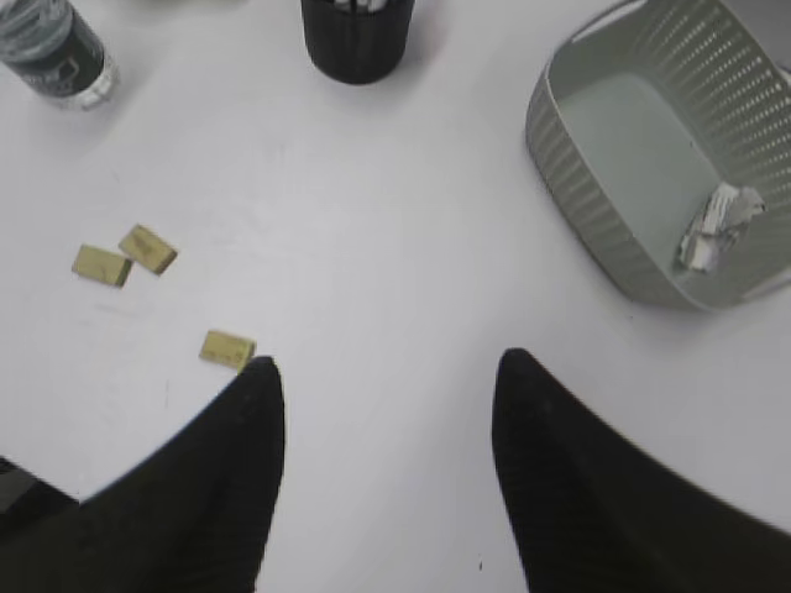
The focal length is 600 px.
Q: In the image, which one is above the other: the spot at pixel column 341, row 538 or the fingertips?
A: the fingertips
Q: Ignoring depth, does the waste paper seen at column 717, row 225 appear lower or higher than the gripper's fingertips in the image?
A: higher
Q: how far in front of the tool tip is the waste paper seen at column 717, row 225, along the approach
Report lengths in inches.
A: 12.6
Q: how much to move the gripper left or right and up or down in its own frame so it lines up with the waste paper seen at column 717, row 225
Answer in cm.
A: 24.6 to the right; 8.1 down
